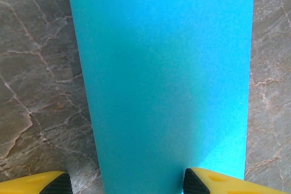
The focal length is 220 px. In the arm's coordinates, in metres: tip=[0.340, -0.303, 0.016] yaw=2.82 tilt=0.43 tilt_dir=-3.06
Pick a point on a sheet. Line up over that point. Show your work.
Sheet: pixel (168, 73)
Going straight down, the gripper lands at: (122, 173)
Error right in the picture: about 0.022 m
Error up in the picture: about 0.043 m
Picture right, in the arm's axes = (cos(yaw), sin(yaw)) = (cos(2.82), sin(2.82)) = (-0.949, 0.316)
Picture up, in the arm's axes = (-sin(yaw), cos(yaw)) = (-0.316, -0.949)
Move = error right * picture right + error up * picture up = 0.022 * (-0.949, 0.316) + 0.043 * (-0.316, -0.949) = (-0.034, -0.034) m
Target = tip + move = (0.340, -0.303) + (-0.034, -0.034) = (0.306, -0.337) m
Distance to move = sqrt((-0.034)^2 + (-0.034)^2) = 0.048 m
Lined up before moving (within 0.02 m)? 0.048 >= 0.02, so no
